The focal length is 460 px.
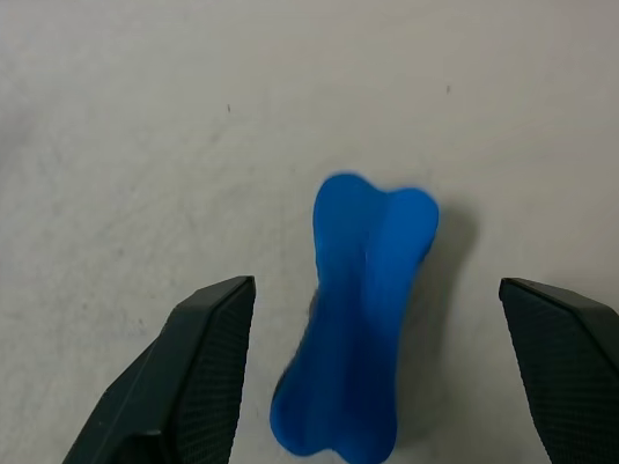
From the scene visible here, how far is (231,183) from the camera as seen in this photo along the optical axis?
15.6cm

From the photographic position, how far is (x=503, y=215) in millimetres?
133

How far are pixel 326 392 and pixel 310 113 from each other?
10.2 centimetres

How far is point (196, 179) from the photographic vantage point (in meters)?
0.159

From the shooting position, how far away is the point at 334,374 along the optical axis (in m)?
0.102

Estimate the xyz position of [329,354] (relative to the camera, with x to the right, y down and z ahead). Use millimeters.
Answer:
(5, 28, 104)

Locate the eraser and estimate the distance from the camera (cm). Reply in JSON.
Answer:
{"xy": [358, 325], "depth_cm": 10.9}

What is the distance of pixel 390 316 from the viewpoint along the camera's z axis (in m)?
0.109

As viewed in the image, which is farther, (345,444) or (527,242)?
(527,242)

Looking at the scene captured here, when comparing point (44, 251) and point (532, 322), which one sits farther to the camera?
point (44, 251)

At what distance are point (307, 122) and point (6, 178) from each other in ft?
0.362

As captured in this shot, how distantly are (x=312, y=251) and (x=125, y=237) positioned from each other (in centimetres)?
6.2

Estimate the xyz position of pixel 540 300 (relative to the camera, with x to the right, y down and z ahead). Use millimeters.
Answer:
(43, 13, 82)

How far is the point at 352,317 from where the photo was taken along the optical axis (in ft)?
0.360

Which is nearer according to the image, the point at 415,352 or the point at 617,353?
the point at 617,353

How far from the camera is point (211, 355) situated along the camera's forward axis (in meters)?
0.071

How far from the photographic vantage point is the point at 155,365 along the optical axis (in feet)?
0.216
